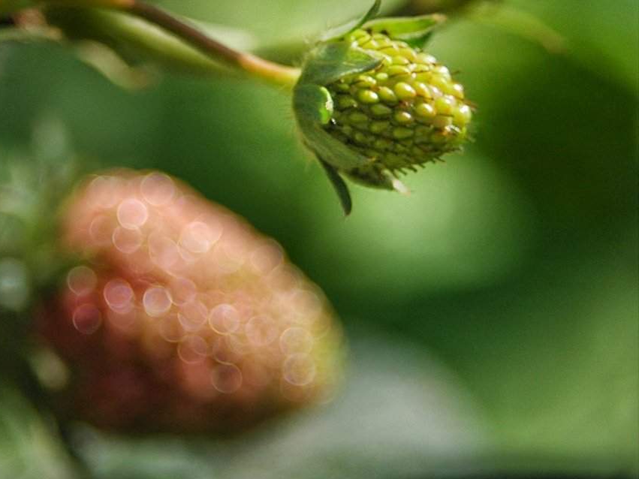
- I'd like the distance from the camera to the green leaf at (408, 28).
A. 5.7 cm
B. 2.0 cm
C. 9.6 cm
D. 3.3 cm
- C. 9.6 cm
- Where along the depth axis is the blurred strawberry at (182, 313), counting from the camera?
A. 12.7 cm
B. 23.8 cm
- A. 12.7 cm
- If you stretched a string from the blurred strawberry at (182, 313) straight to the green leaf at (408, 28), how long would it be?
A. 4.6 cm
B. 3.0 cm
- A. 4.6 cm
